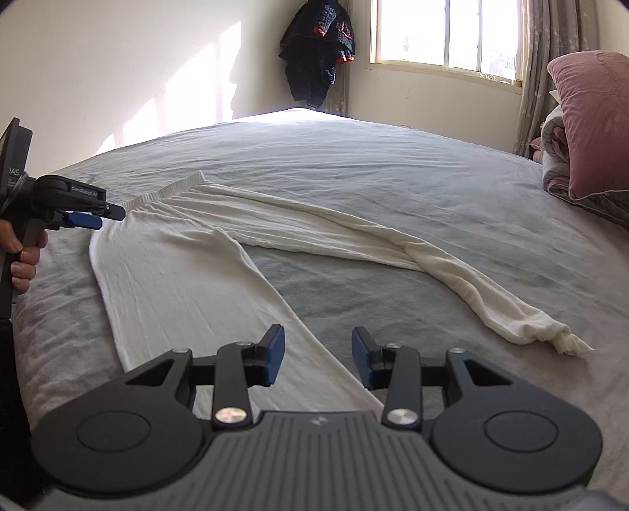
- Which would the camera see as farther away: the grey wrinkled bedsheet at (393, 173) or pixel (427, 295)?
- The grey wrinkled bedsheet at (393, 173).
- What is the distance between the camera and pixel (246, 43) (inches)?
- ~72.5 inches.
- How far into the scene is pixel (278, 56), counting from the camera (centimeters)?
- ~214.9 centimeters.
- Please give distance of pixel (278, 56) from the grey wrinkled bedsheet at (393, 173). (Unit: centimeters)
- ~227.8 centimeters.
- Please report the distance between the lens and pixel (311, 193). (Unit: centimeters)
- ~51.9 centimeters.
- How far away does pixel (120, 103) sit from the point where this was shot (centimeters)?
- ~129.9 centimeters.
